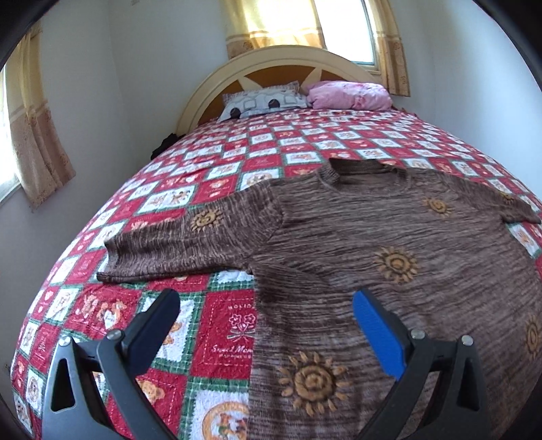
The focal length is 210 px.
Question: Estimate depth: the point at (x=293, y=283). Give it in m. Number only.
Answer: 0.19

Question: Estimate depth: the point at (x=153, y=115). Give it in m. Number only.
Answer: 1.50

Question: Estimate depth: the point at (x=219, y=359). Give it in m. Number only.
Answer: 0.15

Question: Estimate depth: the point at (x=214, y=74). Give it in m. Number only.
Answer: 1.28

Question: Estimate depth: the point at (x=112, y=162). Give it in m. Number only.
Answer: 1.31

